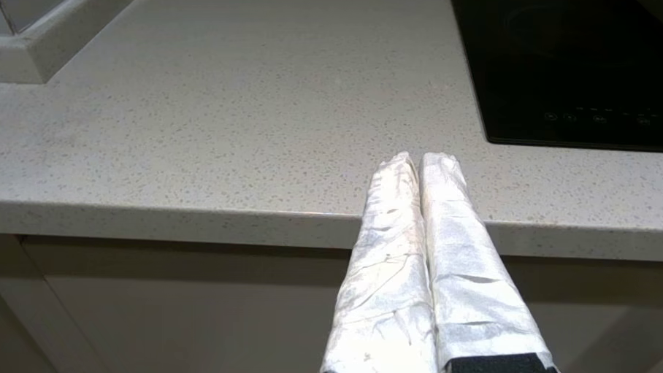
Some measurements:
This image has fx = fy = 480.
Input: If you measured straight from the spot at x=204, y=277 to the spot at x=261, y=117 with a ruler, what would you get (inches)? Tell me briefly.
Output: Looks like 6.4 inches.
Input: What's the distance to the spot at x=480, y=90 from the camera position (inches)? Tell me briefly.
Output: I'd say 19.8 inches.
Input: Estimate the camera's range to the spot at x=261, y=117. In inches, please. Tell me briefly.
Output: Approximately 18.6 inches.
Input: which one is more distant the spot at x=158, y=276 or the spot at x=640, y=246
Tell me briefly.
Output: The spot at x=158, y=276 is the farther one.
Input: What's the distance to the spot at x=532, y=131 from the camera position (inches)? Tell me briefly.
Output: Close to 17.5 inches.
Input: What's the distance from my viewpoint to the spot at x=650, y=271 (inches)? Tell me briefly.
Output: The spot at x=650, y=271 sits about 16.5 inches away.
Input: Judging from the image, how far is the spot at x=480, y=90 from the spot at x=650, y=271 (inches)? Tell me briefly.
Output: Best guess: 9.6 inches.
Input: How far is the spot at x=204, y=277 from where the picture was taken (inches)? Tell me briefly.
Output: The camera is 18.1 inches from the spot at x=204, y=277.
